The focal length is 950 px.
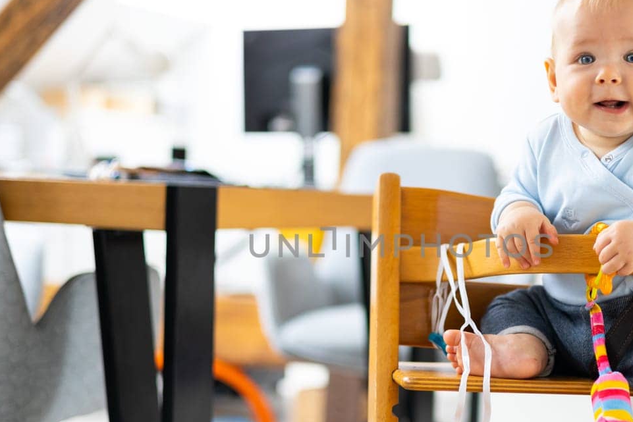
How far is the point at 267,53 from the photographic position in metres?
2.86

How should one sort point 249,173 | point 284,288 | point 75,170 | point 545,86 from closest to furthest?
point 75,170 → point 284,288 → point 545,86 → point 249,173

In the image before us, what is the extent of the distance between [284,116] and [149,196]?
1780mm

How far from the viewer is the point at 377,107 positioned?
322 cm

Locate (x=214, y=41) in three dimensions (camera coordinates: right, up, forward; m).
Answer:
(-0.54, 0.90, 5.13)

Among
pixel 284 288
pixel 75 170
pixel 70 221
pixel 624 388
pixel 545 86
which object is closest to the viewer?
pixel 624 388

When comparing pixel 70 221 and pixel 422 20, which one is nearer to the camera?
pixel 70 221

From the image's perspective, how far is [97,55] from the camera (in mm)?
4895

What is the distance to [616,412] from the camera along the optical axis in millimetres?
772

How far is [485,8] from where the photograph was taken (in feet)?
11.4

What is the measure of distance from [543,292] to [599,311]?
166mm

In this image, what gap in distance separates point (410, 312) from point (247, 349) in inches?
74.8

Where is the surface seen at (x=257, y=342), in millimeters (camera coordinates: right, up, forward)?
(-176, -397, 2886)

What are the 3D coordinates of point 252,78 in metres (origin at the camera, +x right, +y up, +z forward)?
(-0.19, 0.40, 2.90)

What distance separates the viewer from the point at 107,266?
1216mm

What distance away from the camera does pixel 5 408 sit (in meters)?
1.19

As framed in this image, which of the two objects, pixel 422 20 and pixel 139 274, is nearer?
pixel 139 274

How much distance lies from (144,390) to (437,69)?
7.69 feet

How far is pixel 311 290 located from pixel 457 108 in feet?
5.81

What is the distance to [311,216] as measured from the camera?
145 centimetres

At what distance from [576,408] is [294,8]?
3.00m

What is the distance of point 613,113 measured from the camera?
2.88 feet
